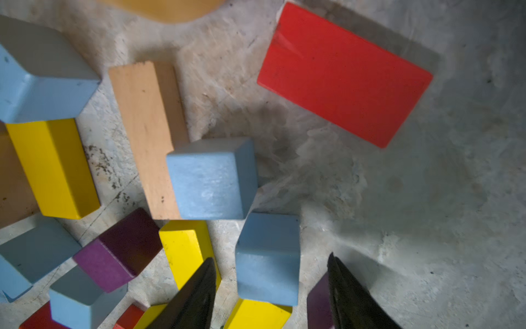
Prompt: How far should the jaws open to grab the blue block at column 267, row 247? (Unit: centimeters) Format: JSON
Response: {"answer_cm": 3.0}

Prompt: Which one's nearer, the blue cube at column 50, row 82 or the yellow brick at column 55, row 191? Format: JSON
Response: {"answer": "blue cube"}

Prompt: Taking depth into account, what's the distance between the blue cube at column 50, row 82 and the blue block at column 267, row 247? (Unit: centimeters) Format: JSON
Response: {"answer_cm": 11.7}

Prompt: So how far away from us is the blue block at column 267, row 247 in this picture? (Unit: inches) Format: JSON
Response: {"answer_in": 3.4}

